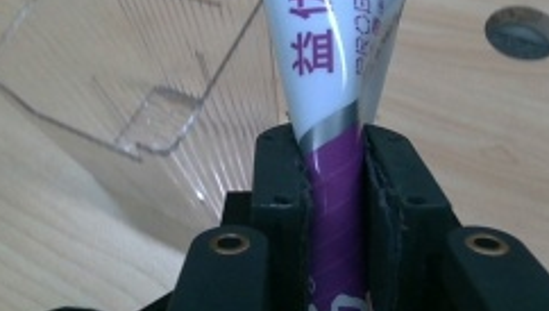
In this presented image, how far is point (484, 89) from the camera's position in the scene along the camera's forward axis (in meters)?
0.31

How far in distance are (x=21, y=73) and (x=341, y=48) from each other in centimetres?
20.4

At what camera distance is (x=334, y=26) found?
0.09 meters

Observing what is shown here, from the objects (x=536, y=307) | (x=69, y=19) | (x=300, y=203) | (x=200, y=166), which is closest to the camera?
(x=536, y=307)

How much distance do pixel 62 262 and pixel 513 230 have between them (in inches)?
9.94

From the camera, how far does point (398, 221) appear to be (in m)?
0.08

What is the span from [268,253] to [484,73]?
287 mm

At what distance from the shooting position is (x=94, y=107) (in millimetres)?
295

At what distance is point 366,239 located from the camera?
0.302 ft

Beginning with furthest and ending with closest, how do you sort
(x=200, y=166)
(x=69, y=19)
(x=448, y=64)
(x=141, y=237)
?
(x=448, y=64)
(x=141, y=237)
(x=69, y=19)
(x=200, y=166)

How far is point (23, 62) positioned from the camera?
0.24 meters

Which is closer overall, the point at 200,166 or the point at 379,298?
the point at 379,298

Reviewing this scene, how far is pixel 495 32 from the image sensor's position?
1.090ft

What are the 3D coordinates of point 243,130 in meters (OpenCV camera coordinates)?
(-0.015, -0.013, 0.246)

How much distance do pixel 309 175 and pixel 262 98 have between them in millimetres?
160

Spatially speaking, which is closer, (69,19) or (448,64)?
(69,19)

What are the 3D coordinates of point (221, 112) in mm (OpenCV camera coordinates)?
(-23, -19, 213)

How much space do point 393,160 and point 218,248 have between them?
0.118 feet

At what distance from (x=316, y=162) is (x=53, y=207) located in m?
0.26

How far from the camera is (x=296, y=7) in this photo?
0.294ft

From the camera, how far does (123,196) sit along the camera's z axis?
30.4 centimetres

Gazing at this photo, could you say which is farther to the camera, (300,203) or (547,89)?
(547,89)

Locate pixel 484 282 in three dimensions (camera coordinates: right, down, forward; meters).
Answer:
(0.026, 0.016, 0.062)
